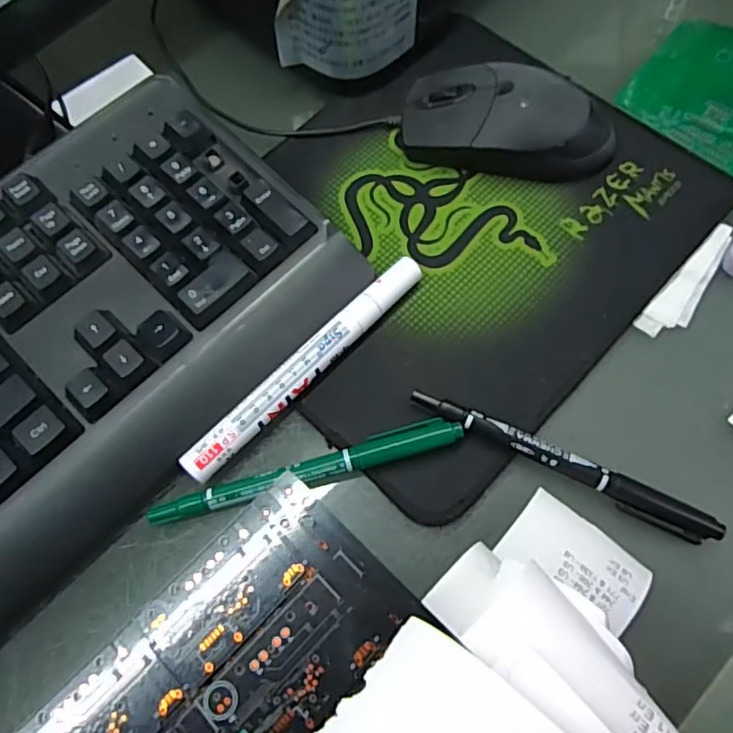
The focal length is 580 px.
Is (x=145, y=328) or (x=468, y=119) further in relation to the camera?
(x=468, y=119)

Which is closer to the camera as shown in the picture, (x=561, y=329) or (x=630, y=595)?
(x=630, y=595)

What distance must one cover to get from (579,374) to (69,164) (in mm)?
267

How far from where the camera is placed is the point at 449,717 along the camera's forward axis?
11.8 cm

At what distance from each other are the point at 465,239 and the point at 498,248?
1.8 cm

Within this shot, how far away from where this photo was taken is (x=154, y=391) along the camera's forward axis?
25.8 cm

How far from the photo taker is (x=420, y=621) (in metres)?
0.13

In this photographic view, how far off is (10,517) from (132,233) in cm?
13.3

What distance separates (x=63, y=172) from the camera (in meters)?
0.28

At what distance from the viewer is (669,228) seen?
300 millimetres

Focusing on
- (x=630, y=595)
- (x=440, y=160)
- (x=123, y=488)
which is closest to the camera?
(x=630, y=595)

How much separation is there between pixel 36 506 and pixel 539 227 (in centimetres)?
26.9

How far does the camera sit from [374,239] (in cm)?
30.8

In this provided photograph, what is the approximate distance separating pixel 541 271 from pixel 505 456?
0.324ft

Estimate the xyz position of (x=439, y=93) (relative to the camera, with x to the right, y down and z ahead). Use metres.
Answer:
(0.039, -0.145, 0.310)

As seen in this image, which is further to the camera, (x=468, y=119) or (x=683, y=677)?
(x=468, y=119)

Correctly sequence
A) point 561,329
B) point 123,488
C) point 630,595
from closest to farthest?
point 630,595 → point 123,488 → point 561,329

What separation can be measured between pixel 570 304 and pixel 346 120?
167mm

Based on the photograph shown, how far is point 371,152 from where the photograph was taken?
32.9cm

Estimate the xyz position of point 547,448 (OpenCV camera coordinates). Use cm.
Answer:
(7.8, 3.6, 25.3)

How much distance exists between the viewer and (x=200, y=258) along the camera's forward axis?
27.0cm

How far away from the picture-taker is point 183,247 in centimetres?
27.1

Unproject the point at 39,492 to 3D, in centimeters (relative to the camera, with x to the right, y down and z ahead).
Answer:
(-13.5, 5.2, 24.1)
